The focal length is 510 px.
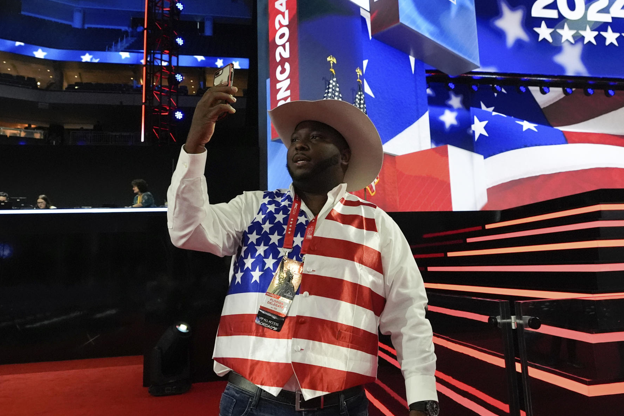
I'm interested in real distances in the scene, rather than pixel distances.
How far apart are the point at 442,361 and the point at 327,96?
14.6 ft

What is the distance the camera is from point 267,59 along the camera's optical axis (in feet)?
30.0

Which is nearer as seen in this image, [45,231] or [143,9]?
[45,231]

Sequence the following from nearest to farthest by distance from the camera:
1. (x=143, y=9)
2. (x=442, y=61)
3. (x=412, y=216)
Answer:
(x=412, y=216)
(x=442, y=61)
(x=143, y=9)

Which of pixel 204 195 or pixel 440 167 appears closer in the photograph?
pixel 204 195

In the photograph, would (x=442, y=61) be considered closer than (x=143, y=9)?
Yes

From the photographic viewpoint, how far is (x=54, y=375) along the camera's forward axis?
19.8 feet

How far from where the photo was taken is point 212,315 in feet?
19.6

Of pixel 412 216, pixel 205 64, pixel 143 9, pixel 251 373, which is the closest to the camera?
pixel 251 373

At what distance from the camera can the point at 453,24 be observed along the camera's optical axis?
825 cm

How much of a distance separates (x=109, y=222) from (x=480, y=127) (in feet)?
21.3

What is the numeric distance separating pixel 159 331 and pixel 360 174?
198 inches

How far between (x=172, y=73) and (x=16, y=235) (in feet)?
19.2

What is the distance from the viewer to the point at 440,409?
2.06 meters

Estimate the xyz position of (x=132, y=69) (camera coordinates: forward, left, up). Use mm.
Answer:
(22156, 7559, 5923)

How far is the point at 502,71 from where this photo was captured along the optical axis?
9.26 m

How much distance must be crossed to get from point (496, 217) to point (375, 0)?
3.76m

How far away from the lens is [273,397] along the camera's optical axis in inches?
49.3

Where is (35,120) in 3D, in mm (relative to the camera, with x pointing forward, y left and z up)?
(19230, 9881, 3216)

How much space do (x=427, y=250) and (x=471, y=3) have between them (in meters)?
5.01

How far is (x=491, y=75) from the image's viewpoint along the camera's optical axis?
9.33 metres

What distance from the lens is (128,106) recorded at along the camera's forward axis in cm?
1941

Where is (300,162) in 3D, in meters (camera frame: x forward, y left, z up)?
(1.44, 0.03, 0.13)
